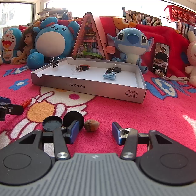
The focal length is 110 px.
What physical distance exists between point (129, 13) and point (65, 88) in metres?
0.550

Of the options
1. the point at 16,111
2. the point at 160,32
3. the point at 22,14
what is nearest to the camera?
the point at 16,111

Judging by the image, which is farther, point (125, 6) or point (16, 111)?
point (125, 6)

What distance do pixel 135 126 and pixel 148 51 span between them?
434mm

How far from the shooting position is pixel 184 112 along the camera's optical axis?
8.13 inches

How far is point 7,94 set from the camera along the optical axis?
23.3 cm

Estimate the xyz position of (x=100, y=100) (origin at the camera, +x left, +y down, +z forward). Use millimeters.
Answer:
(-5, 6, 237)

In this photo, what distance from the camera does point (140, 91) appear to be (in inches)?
8.70

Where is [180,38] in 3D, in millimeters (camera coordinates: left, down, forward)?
(-413, -293, 389)

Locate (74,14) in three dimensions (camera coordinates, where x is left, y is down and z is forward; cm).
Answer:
(13.1, -47.5, 50.0)

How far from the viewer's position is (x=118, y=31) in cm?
47.8

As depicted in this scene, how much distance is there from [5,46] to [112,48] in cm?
64.4

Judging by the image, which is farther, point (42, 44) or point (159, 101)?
point (42, 44)

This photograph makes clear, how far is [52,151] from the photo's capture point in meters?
0.126

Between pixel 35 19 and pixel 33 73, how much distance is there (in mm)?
838

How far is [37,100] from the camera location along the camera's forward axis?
0.222 m

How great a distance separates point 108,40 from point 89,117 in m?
0.435

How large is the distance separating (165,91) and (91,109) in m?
0.229

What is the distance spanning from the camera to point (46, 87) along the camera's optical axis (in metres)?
0.272

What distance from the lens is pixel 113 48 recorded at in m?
0.453

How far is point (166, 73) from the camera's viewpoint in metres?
0.439

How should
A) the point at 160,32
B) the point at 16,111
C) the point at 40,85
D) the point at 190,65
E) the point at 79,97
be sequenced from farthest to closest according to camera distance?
the point at 160,32
the point at 190,65
the point at 40,85
the point at 79,97
the point at 16,111
